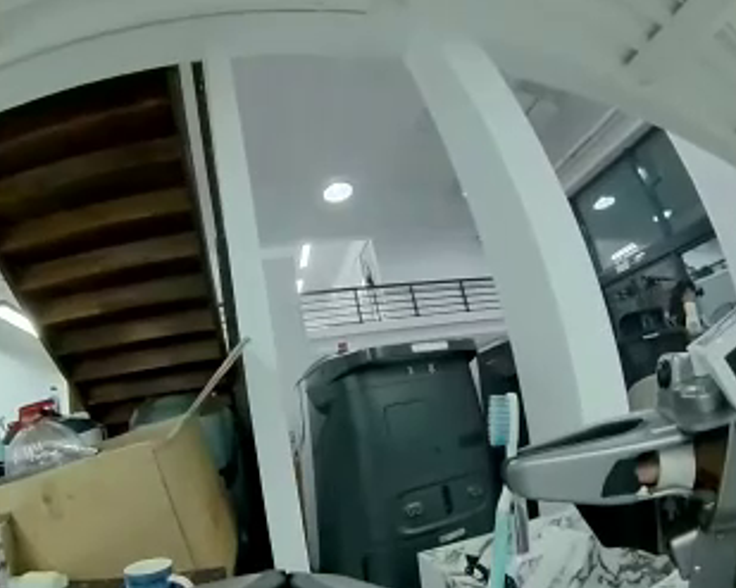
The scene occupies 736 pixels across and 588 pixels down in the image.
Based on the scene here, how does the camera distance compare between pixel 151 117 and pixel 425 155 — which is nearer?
pixel 151 117

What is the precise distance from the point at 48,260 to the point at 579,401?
2553mm

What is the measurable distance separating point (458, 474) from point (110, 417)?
2562 millimetres

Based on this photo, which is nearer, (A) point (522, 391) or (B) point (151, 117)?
(A) point (522, 391)

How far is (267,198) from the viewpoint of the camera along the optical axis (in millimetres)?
5679

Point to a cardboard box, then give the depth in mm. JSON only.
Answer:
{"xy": [110, 505], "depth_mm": 494}

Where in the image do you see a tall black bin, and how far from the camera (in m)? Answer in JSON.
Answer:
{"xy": [396, 460], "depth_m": 0.950}

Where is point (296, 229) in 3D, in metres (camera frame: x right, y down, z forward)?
(-1.202, -1.145, 6.362)

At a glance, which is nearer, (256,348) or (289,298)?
(256,348)

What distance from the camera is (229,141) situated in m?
1.21

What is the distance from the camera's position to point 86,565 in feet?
1.45

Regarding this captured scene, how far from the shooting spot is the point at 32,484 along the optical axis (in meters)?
0.46

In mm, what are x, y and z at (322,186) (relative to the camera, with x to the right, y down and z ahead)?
(-691, -1768, 6052)

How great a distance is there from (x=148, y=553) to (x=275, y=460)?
15.67 inches

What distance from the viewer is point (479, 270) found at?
8641 millimetres

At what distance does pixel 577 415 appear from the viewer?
0.91 m

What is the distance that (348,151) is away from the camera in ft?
18.16

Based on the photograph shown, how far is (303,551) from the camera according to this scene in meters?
0.75

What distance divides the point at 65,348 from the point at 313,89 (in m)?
4.03
